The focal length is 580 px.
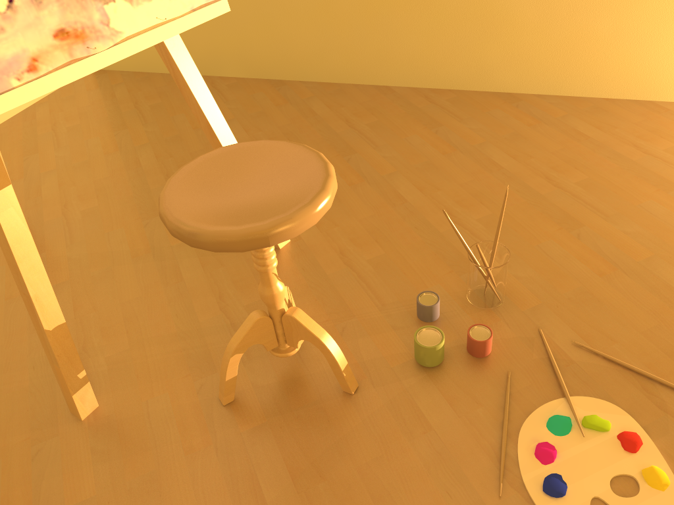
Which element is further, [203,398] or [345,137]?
[345,137]

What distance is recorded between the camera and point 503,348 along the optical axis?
4.74 ft

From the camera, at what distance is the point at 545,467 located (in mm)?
1188

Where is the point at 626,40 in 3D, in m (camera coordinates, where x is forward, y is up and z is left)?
(2.25, 0.82, -1.12)

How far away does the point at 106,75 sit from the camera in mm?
3216

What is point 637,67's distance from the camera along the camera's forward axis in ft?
7.53

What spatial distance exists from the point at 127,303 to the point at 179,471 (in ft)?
2.03

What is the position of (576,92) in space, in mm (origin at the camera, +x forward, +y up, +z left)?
(2437, 669, -1002)

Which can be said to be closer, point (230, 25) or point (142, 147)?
point (142, 147)

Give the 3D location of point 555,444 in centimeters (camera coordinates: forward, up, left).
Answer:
(122, -40, -46)

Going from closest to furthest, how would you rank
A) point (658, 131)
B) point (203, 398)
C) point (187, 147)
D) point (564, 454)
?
point (564, 454) < point (203, 398) < point (658, 131) < point (187, 147)

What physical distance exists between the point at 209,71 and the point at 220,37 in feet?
0.68

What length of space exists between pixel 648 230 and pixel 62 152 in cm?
229

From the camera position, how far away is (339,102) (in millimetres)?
2641

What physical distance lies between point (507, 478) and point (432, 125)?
1.55m

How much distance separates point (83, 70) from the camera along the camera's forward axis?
1.20 m

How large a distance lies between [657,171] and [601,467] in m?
1.19

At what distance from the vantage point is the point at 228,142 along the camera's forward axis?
161 centimetres

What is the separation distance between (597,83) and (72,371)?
86.4 inches

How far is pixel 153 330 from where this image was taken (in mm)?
1620

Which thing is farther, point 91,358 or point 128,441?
point 91,358

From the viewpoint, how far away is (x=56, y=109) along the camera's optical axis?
2913 millimetres

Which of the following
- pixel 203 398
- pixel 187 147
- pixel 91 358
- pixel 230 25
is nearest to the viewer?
pixel 203 398
